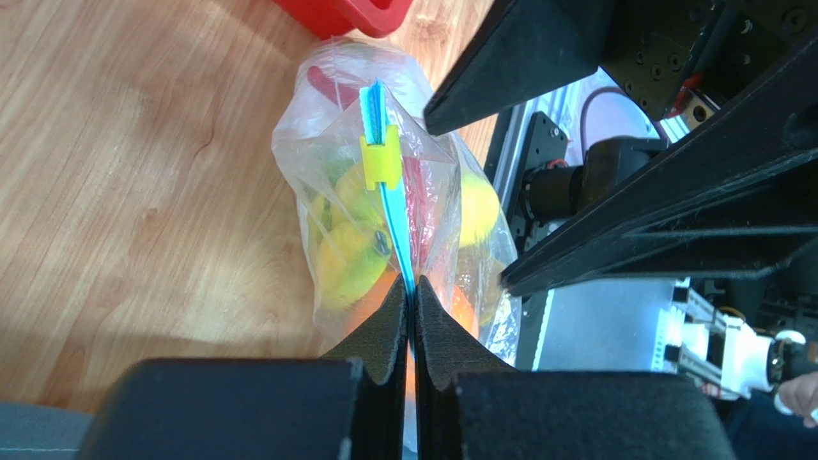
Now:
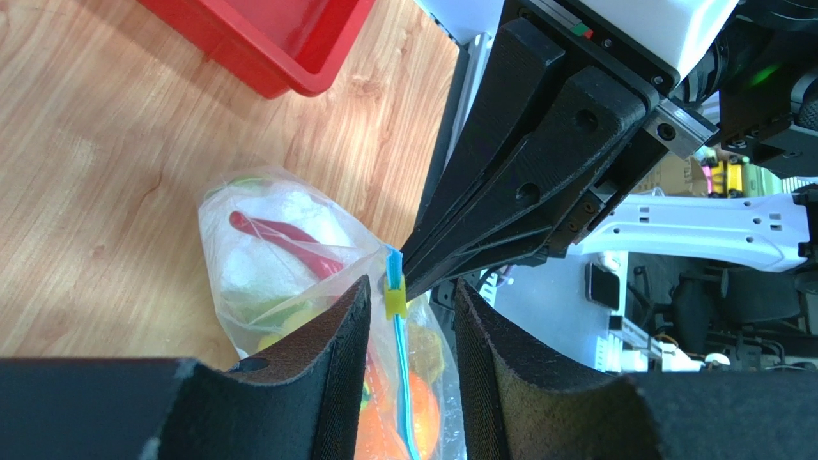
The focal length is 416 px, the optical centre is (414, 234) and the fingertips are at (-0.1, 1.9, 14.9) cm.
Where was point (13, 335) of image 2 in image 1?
[71, 303]
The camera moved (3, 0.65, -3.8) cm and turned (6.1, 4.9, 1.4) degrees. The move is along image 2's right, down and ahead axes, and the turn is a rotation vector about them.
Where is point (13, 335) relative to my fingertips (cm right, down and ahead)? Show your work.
Match in image 1: (71, 303)
Lens distortion: small
Corrected for the turn = (71, 303) rotated by (-6.1, -4.9, -1.4) degrees = (-1, 367)
Disparity in y = 367 - 335 = 32 px
Pixels from centre = 367 - 234 = 133 px
Depth = (focal length * move down - pixels from centre * move ahead) / disparity = (416 * 0.65 - 133 * (-3.8)) / 32 = (270.4 - (-505.4)) / 32 = 775.8 / 32 = 24.2 cm
Right of the camera ≈ -23.6 cm
Down from the camera ≈ 6.0 cm
From the fingertips = (right, down, depth) - fingertips = (-23.6, 6.0, 24.2) - (-0.1, 1.9, 14.9) = (-23.5, 4.1, 9.3) cm
Between the fingers? no
